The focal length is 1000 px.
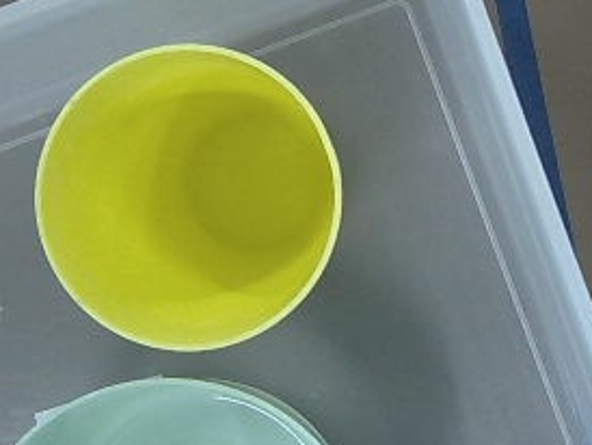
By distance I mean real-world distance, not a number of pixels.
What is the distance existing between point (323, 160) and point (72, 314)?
0.326 ft

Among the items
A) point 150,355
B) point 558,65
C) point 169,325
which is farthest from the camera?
point 150,355

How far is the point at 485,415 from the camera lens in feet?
1.097

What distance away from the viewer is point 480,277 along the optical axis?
331 millimetres

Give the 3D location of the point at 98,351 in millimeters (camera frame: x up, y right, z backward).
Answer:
(-42, -65, -353)

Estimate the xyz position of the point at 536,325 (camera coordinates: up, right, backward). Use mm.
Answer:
(-34, 79, -329)

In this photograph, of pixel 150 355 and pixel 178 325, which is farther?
pixel 150 355

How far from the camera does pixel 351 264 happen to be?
1.109 ft

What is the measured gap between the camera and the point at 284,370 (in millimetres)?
344

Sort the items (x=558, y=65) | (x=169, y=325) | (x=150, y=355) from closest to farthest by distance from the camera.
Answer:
1. (x=169, y=325)
2. (x=558, y=65)
3. (x=150, y=355)

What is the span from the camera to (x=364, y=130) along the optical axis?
334mm

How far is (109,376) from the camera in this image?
353 mm

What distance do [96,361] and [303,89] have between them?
0.114m

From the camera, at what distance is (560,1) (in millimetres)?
321

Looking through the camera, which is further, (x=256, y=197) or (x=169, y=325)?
(x=256, y=197)

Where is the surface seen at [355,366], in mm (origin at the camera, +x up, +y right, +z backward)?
(-48, 20, -340)

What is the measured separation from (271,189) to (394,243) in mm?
44

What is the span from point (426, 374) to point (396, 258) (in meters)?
0.040

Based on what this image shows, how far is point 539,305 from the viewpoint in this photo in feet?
1.075

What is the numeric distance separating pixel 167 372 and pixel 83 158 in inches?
3.77

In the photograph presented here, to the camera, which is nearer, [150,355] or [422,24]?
[422,24]

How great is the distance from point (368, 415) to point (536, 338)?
0.062 m

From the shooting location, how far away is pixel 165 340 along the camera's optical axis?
0.866 feet
